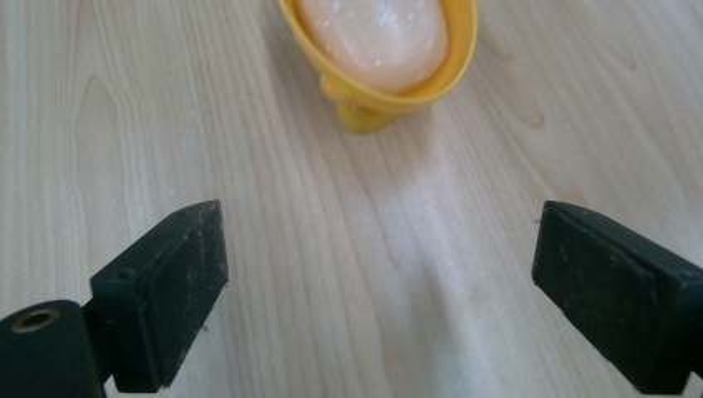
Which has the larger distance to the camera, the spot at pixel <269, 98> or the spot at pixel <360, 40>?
The spot at pixel <269, 98>, I'd say.
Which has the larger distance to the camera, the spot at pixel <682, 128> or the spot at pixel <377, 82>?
The spot at pixel <682, 128>, I'd say.
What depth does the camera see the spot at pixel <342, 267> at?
That's 0.167 m.
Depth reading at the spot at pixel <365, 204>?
Depth: 0.176 m.
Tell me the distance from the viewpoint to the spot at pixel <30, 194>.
Approximately 0.180 m.
